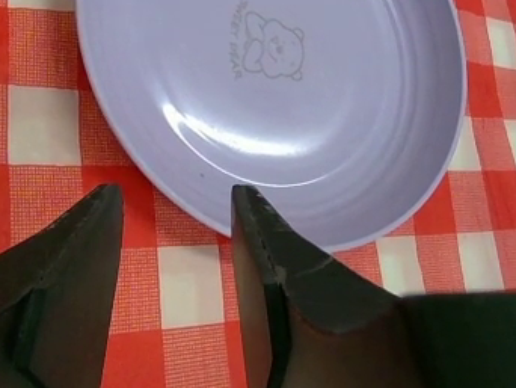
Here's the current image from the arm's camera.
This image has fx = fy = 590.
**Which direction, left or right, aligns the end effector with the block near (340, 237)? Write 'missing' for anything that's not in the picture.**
missing

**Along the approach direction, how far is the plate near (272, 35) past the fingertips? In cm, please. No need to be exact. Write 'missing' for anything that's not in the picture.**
13 centimetres

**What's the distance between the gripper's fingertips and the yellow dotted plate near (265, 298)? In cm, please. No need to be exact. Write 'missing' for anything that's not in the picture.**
missing

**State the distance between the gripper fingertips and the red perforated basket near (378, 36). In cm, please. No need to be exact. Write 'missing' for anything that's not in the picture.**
missing

